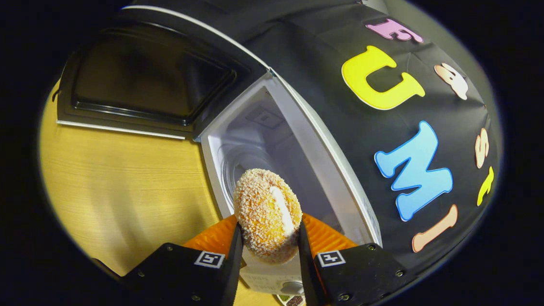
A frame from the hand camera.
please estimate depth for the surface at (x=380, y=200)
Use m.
The surface at (x=380, y=200) sits about 0.440 metres away.
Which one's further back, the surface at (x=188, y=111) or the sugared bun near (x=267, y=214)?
I think the surface at (x=188, y=111).
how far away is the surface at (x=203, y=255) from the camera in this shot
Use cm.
It's about 6.3 centimetres away.
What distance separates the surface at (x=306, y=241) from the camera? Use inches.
It's roughly 3.6 inches from the lens.
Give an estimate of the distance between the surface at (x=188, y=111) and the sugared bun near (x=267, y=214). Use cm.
They're about 24.1 centimetres apart.
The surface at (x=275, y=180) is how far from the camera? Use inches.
Around 5.0 inches.
